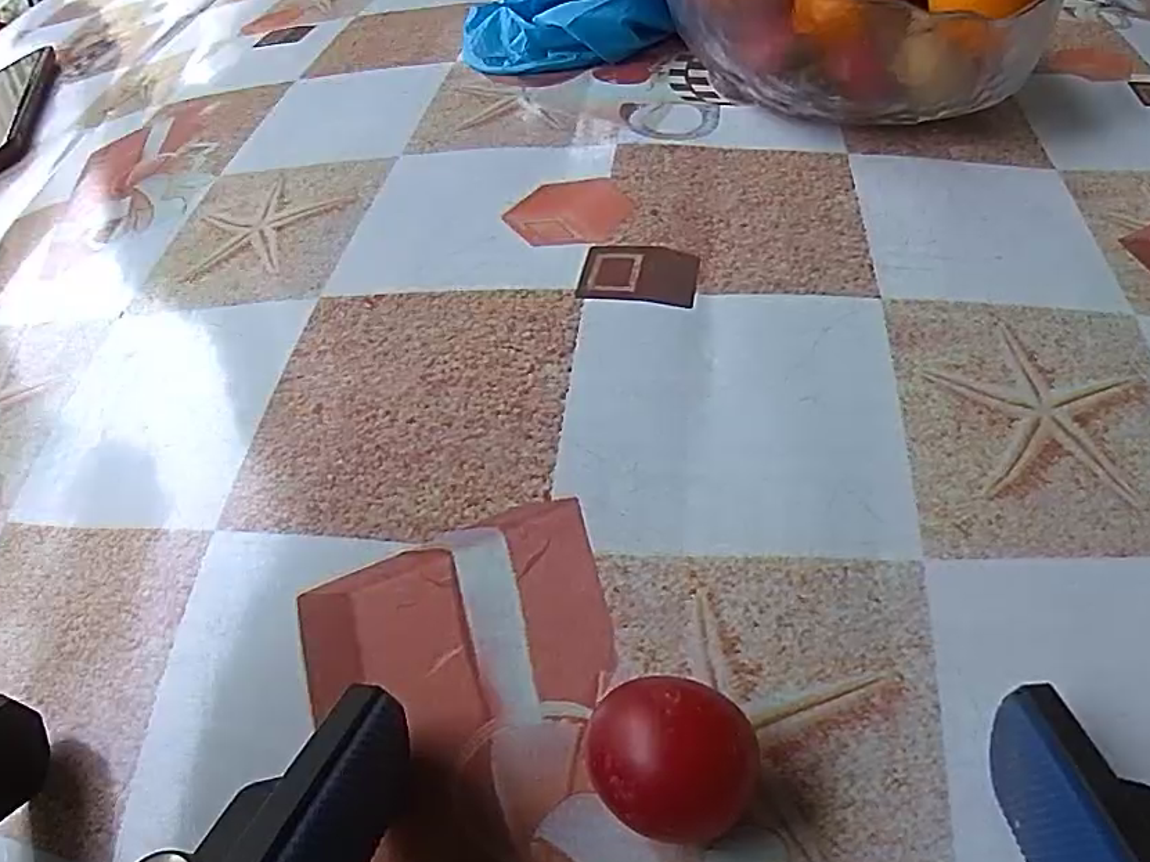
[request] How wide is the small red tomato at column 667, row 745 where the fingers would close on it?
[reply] Approximately 2.2 cm.
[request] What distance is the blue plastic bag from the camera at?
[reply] About 24.6 cm.
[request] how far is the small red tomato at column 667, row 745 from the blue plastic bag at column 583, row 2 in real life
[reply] Looks like 24.0 cm.
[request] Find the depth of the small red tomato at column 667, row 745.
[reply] 10.0 cm from the camera.
